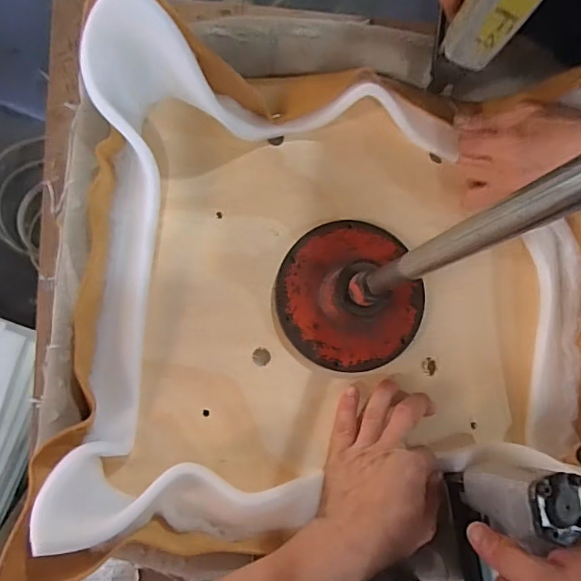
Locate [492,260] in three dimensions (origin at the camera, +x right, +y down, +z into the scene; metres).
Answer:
(0.208, -0.029, 0.539)

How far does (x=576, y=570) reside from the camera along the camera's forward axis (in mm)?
355

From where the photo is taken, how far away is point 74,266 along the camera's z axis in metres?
0.447

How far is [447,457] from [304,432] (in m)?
0.143

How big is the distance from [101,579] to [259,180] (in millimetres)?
427

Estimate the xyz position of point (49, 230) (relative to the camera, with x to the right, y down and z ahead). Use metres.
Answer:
(-0.245, -0.059, 0.514)

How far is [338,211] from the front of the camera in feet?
1.712

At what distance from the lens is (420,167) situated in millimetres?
538

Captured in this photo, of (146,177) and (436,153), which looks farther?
(436,153)

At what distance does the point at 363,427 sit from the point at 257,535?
13.6 cm

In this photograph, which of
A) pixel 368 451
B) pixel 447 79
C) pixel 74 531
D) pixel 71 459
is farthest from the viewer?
pixel 447 79

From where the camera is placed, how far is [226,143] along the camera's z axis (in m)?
0.513

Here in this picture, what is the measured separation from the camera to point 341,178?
526 mm

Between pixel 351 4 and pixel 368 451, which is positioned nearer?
pixel 368 451

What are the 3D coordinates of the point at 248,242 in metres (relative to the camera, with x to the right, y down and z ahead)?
(-0.042, -0.045, 0.502)

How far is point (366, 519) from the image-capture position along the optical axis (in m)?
0.404

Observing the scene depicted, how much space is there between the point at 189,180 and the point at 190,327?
0.142 meters

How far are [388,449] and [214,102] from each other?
13.54 inches

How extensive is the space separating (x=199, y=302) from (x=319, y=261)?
0.405 ft

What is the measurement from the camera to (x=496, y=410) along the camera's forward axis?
0.522 m

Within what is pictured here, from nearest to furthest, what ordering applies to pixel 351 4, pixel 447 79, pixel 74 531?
pixel 74 531 → pixel 447 79 → pixel 351 4

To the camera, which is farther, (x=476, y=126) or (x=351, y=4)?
(x=351, y=4)

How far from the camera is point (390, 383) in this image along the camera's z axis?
480 millimetres
